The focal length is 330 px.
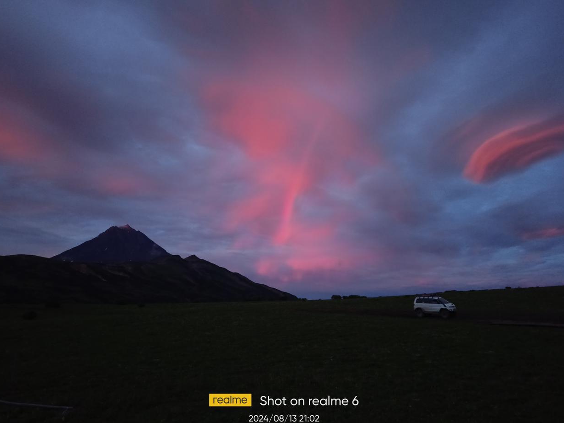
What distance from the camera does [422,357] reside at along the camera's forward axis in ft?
72.3

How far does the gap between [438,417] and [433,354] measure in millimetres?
10409

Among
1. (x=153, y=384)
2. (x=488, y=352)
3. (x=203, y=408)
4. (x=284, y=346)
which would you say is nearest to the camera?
(x=203, y=408)

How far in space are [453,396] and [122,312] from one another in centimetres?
5386

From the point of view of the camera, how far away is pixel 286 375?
748 inches

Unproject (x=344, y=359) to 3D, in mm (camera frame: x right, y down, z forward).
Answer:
(4261, 10075, 22042)

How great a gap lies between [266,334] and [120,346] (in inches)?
506

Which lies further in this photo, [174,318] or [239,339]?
[174,318]

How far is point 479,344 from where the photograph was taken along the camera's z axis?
24.8 m

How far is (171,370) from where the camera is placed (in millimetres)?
20678

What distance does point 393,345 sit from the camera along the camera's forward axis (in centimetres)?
2553

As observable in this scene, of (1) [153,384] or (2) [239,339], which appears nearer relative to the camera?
(1) [153,384]

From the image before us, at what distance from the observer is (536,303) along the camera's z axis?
4825 cm

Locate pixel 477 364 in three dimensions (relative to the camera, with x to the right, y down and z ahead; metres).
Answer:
(12.01, 9.44, 19.98)

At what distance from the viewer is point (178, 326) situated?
37.9 metres

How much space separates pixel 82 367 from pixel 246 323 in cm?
1950

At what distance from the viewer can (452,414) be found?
13458 mm

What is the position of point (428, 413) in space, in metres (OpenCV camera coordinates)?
(6.12, 8.49, 13.62)

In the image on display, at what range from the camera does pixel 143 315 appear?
50.1 m

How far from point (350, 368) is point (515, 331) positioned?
19.2 meters

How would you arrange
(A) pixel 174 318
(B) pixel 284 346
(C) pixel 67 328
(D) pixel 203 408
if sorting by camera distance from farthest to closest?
(A) pixel 174 318, (C) pixel 67 328, (B) pixel 284 346, (D) pixel 203 408

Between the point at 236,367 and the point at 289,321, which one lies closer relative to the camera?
the point at 236,367

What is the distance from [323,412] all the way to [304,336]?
16.5 meters
